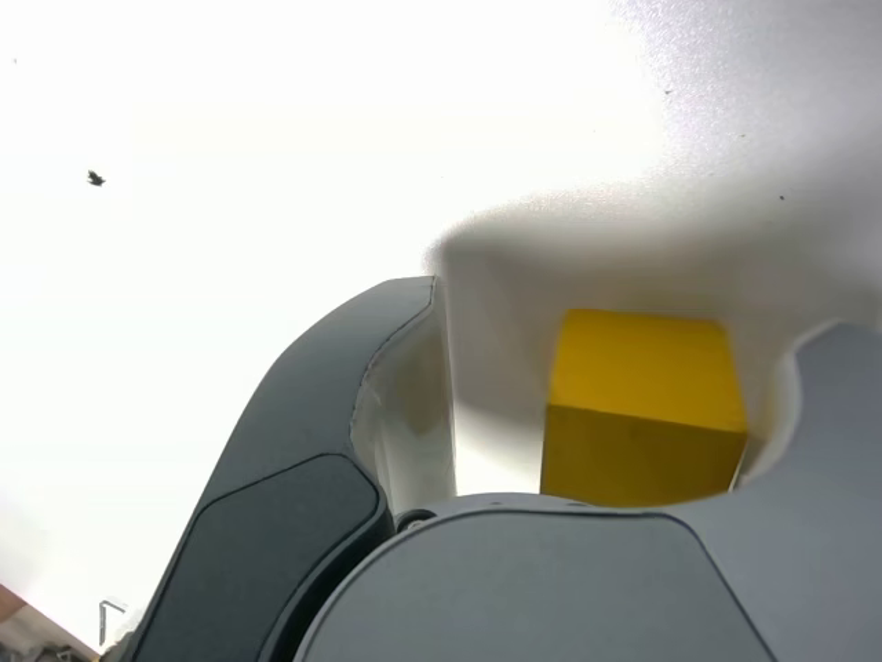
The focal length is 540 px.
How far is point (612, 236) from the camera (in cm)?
13.3
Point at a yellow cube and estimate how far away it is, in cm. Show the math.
Pixel: (641, 415)
Edges: (547, 403), (746, 420)
Span in the image = sqrt((746 - 547)^2 + (420 - 403)^2) = 200 px
Physical span ≈ 4.0 cm
Distance from the camera = focal length * physical span / span in the image = 540 * 4.0 / 200 = 10.8 cm
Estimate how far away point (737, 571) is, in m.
0.053
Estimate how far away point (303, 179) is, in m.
0.150
